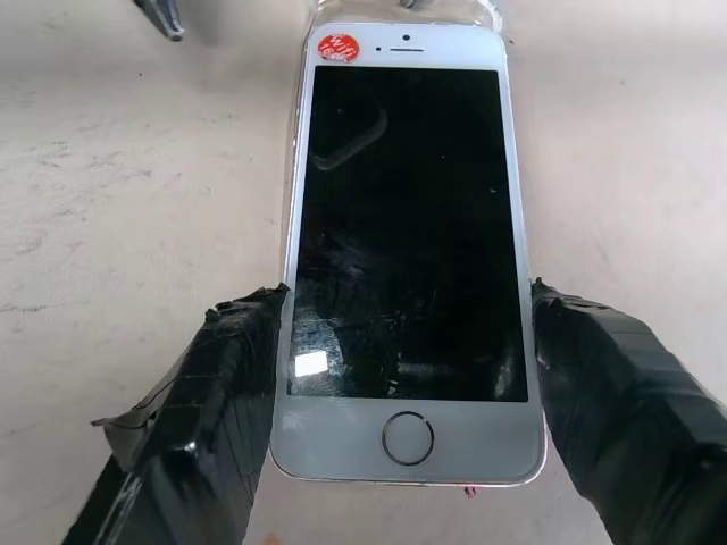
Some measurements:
<question>How distant is the surface at [108, 67] from the surface at [295, 282]?
A: 4.9 cm
B: 8.6 cm</question>
<answer>B</answer>
<question>How distant is the surface at [577, 119] from the surface at [397, 320]?
A: 8.5 cm
B: 5.5 cm</question>
<answer>A</answer>
<question>How distant is the surface at [373, 59] from the surface at [103, 262]?
A: 8.7 cm
B: 15.0 cm</question>
<answer>A</answer>
<question>How far is the surface at [397, 320] from me, looking through this camera?
A: 18.4 cm
B: 5.2 cm
C: 9.8 cm</question>
<answer>C</answer>
<question>what depth is the surface at [577, 119] at
A: 13.1 cm
B: 6.6 cm</question>
<answer>A</answer>
<question>Estimate how far from the lens the surface at [295, 282] is.
A: 10.1 cm
B: 3.9 cm
C: 6.3 cm
D: 2.5 cm</question>
<answer>A</answer>
<question>the depth at the surface at [108, 67]?
A: 4.2 cm
B: 6.1 cm
C: 8.7 cm
D: 12.5 cm</question>
<answer>D</answer>
<question>Checking: how far is the surface at [373, 59] from my camera right now?
A: 11.9 cm
B: 6.5 cm</question>
<answer>A</answer>
